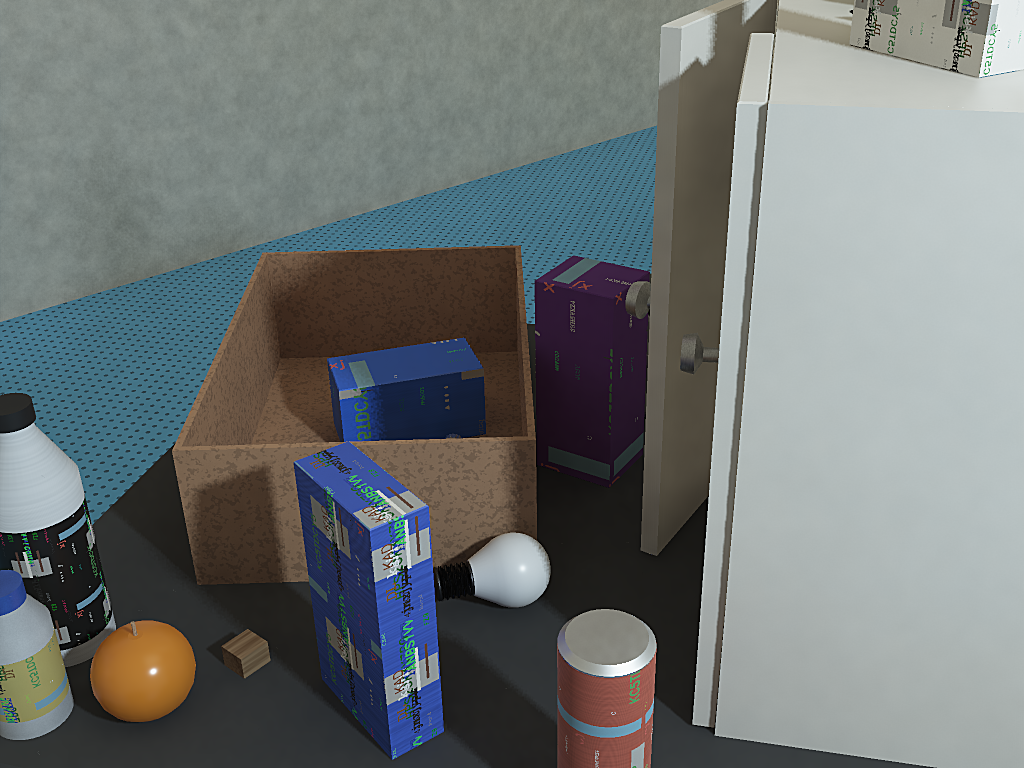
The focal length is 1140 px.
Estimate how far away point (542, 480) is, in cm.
99.1
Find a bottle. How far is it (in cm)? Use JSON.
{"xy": [50, 532], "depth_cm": 74.8}
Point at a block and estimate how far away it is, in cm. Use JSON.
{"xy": [246, 653], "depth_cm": 77.9}
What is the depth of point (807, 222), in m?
0.558
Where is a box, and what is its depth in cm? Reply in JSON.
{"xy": [408, 393], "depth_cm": 101.2}
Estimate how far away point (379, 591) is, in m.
0.653
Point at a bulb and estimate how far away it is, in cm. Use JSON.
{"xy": [498, 572], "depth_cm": 81.3}
